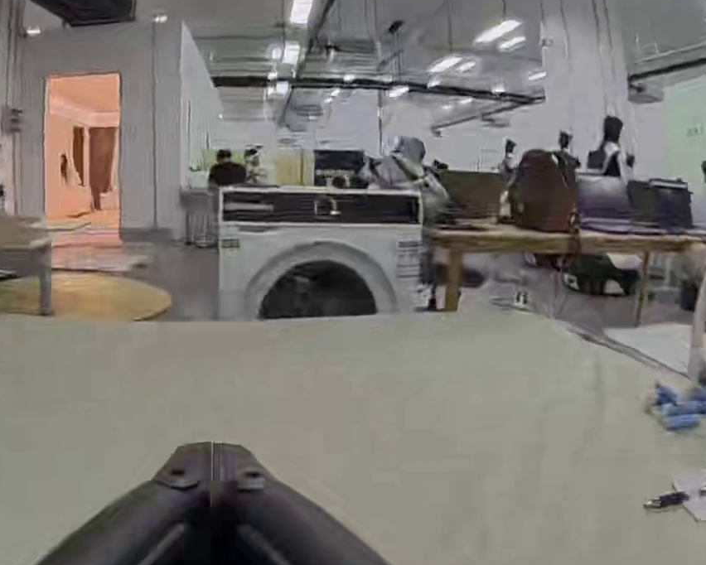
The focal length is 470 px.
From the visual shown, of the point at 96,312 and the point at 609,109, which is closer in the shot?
the point at 96,312

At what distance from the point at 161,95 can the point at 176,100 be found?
8.83 inches

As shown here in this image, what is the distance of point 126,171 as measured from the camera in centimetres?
558.8

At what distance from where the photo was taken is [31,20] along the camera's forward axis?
15.727ft

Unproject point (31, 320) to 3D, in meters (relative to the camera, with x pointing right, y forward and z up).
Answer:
(-0.688, 0.857, -0.096)

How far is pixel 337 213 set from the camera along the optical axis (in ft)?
4.32

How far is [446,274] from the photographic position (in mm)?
1514

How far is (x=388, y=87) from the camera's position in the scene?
7.63 meters

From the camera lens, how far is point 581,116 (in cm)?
586.1

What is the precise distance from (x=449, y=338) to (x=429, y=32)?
8.66 meters

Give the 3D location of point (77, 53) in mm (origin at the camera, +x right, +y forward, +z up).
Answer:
(-3531, 5009, 3105)

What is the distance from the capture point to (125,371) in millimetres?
666

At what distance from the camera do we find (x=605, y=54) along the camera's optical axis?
5.72 m

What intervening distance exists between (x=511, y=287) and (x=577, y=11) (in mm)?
4413

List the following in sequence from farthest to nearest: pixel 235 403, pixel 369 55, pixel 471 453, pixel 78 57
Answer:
pixel 369 55
pixel 78 57
pixel 235 403
pixel 471 453

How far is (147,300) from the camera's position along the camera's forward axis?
168.2 cm

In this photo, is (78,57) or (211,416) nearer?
(211,416)

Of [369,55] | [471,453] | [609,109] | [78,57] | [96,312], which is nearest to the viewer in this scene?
[471,453]

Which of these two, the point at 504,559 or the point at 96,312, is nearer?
the point at 504,559

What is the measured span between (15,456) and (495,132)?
8.52 metres

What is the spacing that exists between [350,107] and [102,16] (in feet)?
13.88

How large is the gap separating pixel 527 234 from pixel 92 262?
426.5 cm

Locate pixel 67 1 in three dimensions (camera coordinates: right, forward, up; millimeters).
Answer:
(-3190, 4167, 3389)
